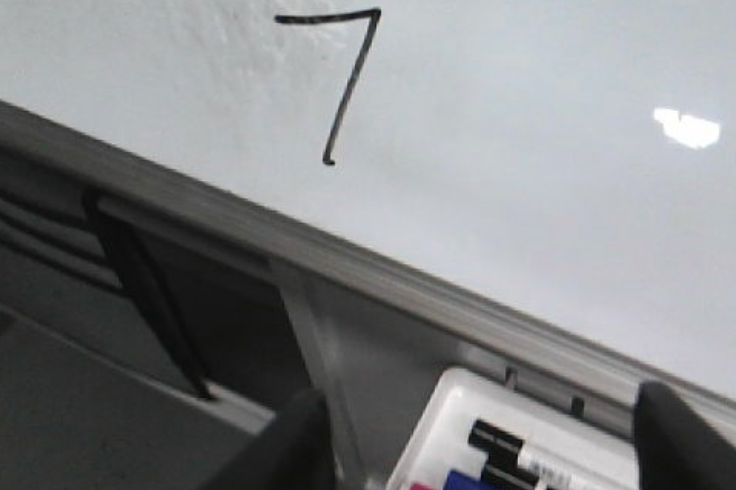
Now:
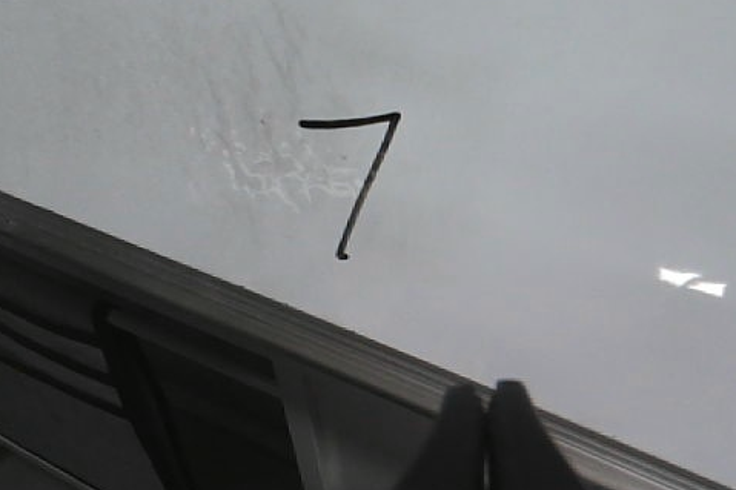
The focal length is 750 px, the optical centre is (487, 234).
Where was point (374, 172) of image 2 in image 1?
[357, 73]
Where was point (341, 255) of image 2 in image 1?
[328, 161]
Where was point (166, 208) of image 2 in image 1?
[143, 107]
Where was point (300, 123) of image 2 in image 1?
[275, 18]
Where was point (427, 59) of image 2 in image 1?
out of view
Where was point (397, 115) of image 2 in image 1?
[378, 11]
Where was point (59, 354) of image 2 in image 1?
[53, 238]
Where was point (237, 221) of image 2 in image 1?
[218, 123]
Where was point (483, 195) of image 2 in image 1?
[471, 100]
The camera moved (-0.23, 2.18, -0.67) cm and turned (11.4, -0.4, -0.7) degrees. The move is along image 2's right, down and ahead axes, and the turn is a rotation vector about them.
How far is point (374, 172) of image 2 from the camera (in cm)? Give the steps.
Same point in image 1: (357, 73)
Lens distortion: small
Without the rotation = (357, 73) rotated by (-11.4, 0.4, 0.7) degrees = (366, 223)
Disparity in y = 223 - 172 = 51 px
Pixels from centre = 223 - 234 = -11 px
Depth = (focal length * move down - pixels from centre * move ahead) / disparity = (750 * 2.18 - (-11) * (-0.67)) / 51 = (1635 - 7.37) / 51 = 1627.63 / 51 = 31.9 cm
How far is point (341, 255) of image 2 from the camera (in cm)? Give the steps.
Same point in image 1: (328, 161)
Lens distortion: small
Without the rotation = (328, 161) rotated by (-11.4, 0.4, 0.7) degrees = (333, 309)
Disparity in y = 309 - 255 = 54 px
Pixels from centre = 309 - 234 = 75 px
Depth = (focal length * move down - pixels from centre * move ahead) / disparity = (750 * 2.18 - 75 * (-0.67)) / 54 = (1635 - (-50.25)) / 54 = 1685.25 / 54 = 31.2 cm
